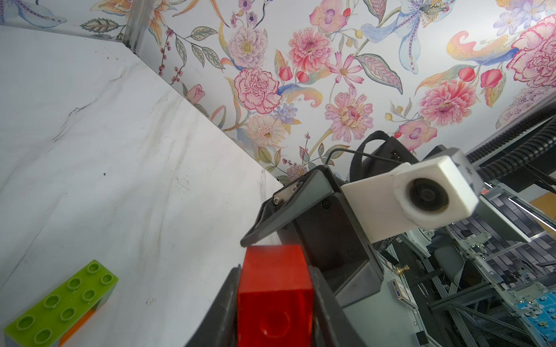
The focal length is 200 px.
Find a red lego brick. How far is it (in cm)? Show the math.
Pixel: (275, 291)
Edge pixels: (237, 295), (313, 295)
Apparent span = 313 - 237 = 76 px
Actual span ≈ 2.8 cm
Distance = focal length * actual span / apparent span = 200 * 2.8 / 76 = 7.4 cm
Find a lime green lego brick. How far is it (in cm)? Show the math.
Pixel: (43, 324)
Edge pixels: (51, 292), (75, 323)
Apparent span = sqrt((75 - 51)^2 + (323 - 292)^2) = 39 px
Actual span ≈ 3.2 cm
Distance = focal length * actual span / apparent span = 200 * 3.2 / 39 = 16.4 cm
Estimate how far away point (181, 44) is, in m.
0.633
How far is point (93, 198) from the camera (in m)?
0.284
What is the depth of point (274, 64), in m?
0.594
